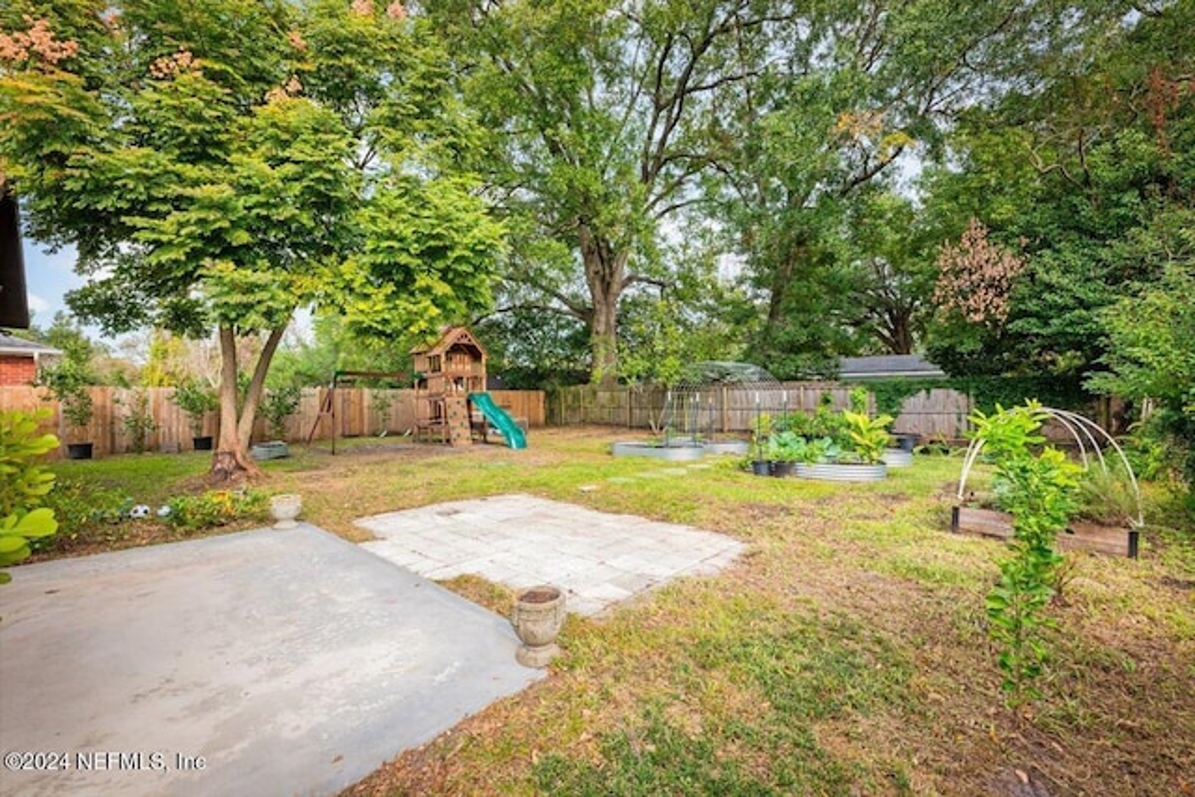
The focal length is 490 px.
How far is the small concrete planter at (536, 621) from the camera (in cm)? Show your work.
Edge pixels: (539, 585), (539, 668)
Physical size ≈ 39.3 cm
Size in the image = 668 − 585 = 83 px
Distance = focal length × physical size ÷ size in the image = 490 × 39.3 ÷ 83 = 232.0 cm
